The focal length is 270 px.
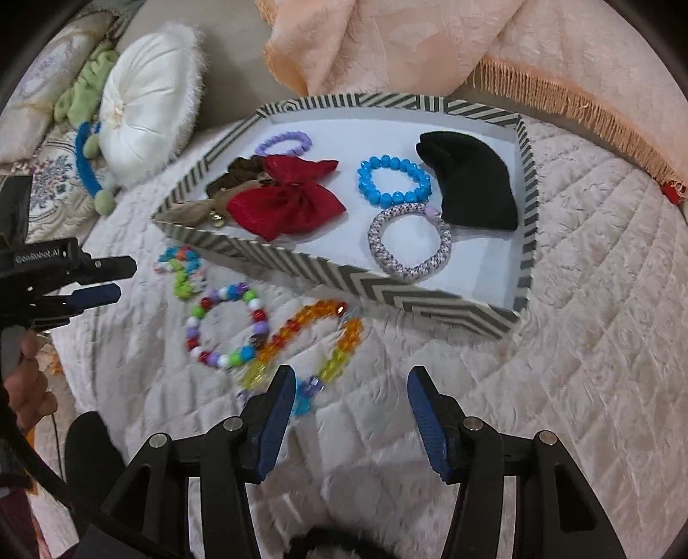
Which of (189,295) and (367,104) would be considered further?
(367,104)

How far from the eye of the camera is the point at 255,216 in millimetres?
166

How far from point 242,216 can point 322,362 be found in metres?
0.110

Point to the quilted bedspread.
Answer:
(580, 301)

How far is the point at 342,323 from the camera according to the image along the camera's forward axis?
0.507ft

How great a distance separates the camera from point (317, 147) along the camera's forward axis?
246 mm

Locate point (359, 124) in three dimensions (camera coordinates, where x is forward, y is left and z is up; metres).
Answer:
(0.255, -0.015, 0.209)

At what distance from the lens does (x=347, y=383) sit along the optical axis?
0.138 m

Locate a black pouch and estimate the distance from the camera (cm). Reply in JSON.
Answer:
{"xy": [470, 181], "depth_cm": 14.4}

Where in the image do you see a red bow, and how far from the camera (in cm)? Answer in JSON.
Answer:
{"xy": [286, 200], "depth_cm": 18.1}

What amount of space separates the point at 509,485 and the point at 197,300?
24.6 centimetres

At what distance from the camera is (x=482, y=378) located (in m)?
0.123

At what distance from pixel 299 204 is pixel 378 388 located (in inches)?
5.33

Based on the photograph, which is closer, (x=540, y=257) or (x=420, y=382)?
(x=420, y=382)

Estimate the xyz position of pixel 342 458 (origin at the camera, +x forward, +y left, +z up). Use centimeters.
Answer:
(12.0, 0.2, -7.8)

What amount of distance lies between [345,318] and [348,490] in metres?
0.097

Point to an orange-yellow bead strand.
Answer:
(309, 339)

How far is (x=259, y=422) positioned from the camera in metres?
0.078

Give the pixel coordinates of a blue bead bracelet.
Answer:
(394, 181)

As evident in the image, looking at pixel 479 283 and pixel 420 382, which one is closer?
pixel 420 382

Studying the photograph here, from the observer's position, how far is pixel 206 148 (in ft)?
1.174

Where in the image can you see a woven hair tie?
(410, 243)

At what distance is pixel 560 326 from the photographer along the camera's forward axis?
0.399 ft
